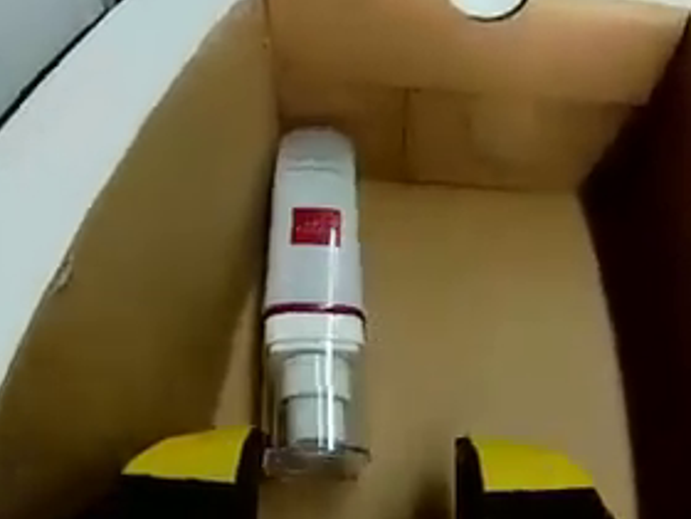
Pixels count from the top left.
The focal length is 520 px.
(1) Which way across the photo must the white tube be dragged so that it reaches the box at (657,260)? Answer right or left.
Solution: right
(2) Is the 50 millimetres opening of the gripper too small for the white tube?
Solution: Nope
